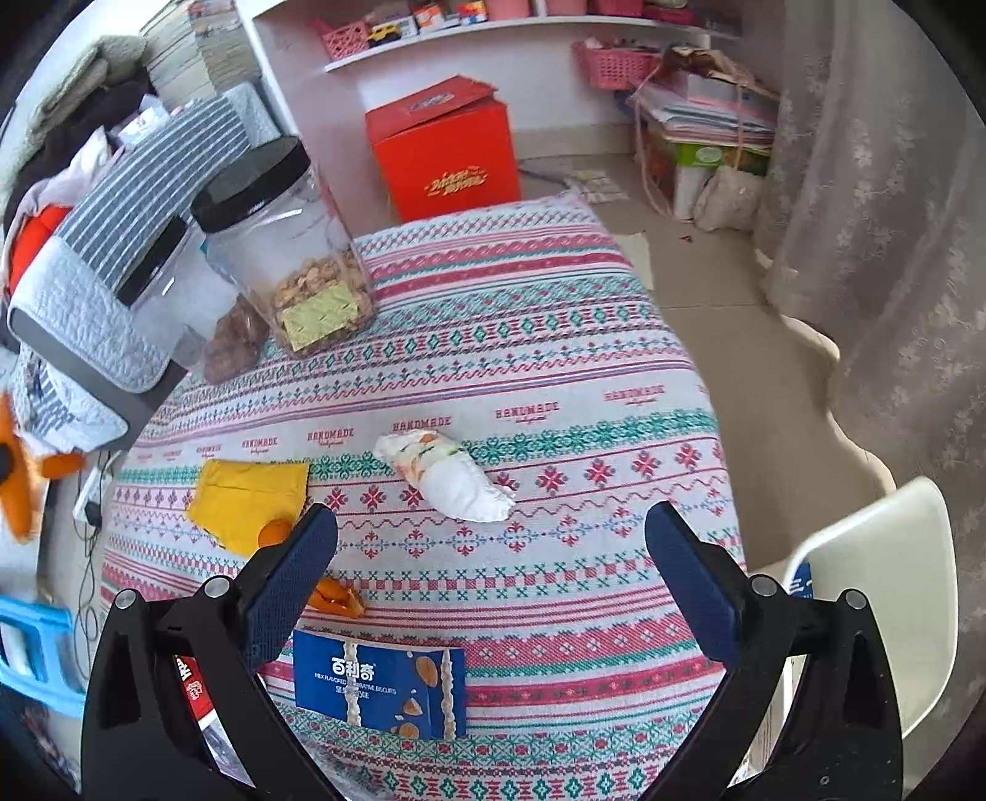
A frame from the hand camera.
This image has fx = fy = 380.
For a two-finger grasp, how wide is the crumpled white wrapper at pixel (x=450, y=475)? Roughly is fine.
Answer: 0.04 m
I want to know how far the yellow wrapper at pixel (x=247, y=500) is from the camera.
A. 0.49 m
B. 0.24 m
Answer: B
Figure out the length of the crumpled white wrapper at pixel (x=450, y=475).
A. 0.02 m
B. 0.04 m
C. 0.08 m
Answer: C
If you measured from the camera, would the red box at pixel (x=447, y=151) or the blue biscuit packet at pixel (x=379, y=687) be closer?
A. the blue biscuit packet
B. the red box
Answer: A
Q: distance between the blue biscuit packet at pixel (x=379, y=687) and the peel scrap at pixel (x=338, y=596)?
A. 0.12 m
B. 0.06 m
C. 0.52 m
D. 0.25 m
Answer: B
